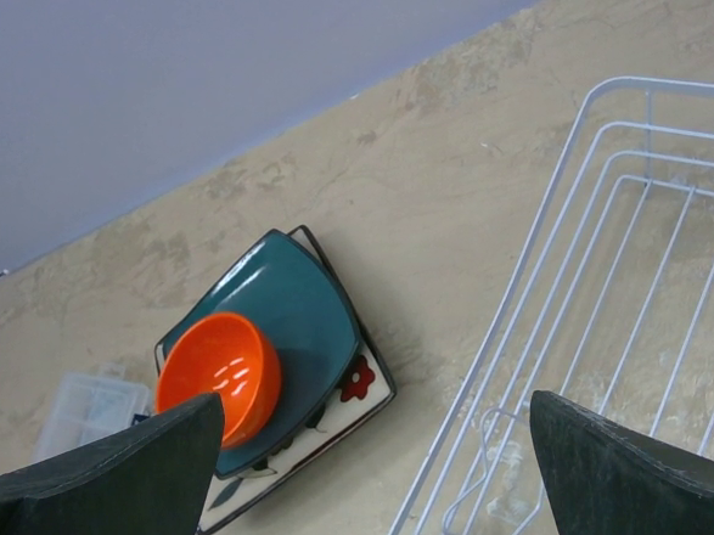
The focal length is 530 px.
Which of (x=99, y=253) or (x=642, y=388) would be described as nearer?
(x=642, y=388)

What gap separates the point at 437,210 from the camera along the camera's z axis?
0.499 m

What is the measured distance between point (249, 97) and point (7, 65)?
24.2 centimetres

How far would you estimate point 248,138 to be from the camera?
2.182 feet

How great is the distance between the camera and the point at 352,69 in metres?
0.600

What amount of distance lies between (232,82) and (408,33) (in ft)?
0.661

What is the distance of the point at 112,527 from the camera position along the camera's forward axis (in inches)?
3.40

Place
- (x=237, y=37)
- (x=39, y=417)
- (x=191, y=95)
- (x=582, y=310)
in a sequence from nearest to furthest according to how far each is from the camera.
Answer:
(x=582, y=310)
(x=237, y=37)
(x=191, y=95)
(x=39, y=417)

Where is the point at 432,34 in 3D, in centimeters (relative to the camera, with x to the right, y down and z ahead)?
(8.2, -25.3, 56.8)

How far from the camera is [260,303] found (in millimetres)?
500

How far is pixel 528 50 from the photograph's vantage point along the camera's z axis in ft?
1.702

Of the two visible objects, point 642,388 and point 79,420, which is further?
point 79,420

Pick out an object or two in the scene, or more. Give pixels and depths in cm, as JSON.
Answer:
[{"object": "glossy orange round bowl", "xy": [218, 372], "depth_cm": 45.5}, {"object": "dark-rimmed square patterned plate", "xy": [348, 403], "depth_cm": 42.2}, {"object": "dark teal squarish plate", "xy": [311, 311], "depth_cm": 46.1}]

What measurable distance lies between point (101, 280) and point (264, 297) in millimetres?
335

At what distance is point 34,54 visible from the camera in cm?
54.2

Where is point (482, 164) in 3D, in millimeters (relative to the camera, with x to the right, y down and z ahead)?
(119, -97, 495)

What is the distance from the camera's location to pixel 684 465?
0.271 feet

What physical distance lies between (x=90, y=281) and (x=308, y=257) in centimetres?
40.0
